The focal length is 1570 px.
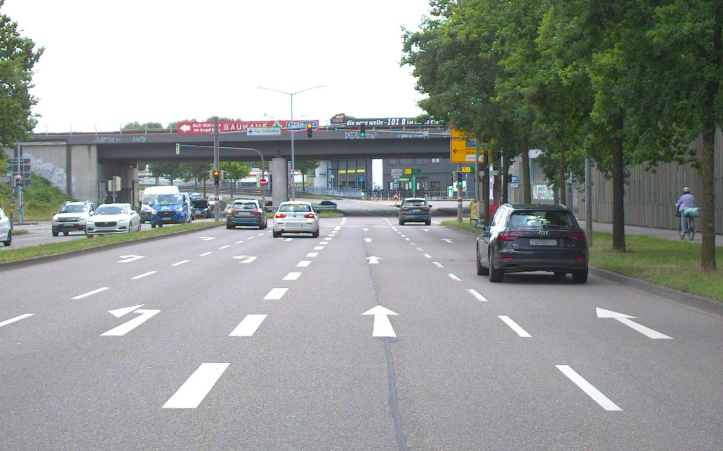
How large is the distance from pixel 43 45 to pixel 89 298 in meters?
56.8

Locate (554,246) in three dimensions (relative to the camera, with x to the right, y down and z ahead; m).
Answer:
(3.34, 0.36, 27.12)

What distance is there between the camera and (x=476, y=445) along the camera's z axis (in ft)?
32.1

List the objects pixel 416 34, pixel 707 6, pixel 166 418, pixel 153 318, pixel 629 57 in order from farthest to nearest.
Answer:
1. pixel 416 34
2. pixel 629 57
3. pixel 707 6
4. pixel 153 318
5. pixel 166 418

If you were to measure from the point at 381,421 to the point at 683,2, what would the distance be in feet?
61.9

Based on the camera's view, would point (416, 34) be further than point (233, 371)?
Yes

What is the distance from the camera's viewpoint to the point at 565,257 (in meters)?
27.2

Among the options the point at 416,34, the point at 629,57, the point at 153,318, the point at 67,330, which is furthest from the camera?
the point at 416,34

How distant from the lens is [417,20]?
5893 centimetres

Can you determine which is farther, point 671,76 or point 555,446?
point 671,76

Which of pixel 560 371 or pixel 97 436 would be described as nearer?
pixel 97 436

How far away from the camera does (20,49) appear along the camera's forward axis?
261ft

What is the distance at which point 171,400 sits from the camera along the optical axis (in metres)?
11.5

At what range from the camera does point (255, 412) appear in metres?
11.1

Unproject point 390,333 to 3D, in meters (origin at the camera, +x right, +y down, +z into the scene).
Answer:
(0.32, 1.20, 17.49)

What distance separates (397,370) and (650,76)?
1618 cm

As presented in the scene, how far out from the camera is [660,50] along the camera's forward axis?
94.2 ft

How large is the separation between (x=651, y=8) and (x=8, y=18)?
53916 millimetres

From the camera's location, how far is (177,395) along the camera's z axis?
12.0m

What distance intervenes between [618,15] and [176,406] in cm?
1981

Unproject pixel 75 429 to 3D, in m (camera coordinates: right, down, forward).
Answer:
(-1.86, 1.32, 10.23)

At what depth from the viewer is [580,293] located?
2513 cm

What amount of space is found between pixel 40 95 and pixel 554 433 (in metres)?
70.4
